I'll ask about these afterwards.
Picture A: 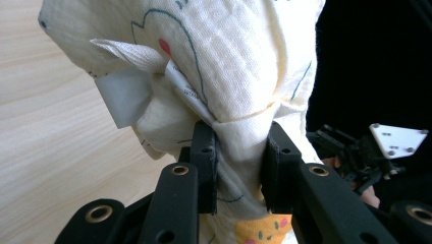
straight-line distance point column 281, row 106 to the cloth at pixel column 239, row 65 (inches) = 1
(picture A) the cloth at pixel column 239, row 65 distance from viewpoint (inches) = 3
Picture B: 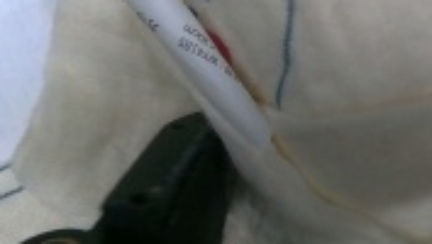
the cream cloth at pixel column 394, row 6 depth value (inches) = 3
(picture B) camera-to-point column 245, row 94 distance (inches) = 3
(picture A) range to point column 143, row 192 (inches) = 9
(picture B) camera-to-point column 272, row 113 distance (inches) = 3
